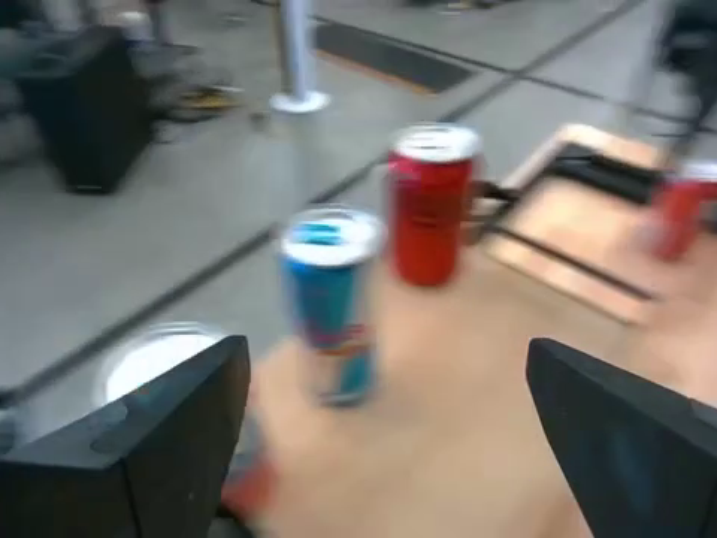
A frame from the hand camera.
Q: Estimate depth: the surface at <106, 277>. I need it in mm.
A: It's 1819 mm away.
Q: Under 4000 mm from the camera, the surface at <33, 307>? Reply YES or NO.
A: YES
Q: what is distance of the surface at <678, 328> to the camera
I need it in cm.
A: Approximately 55.6 cm.
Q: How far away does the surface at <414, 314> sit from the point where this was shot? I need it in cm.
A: It's about 38.7 cm away.
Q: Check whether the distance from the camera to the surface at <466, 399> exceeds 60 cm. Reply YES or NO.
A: NO
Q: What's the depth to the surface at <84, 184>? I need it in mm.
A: The camera is 2162 mm from the surface at <84, 184>.
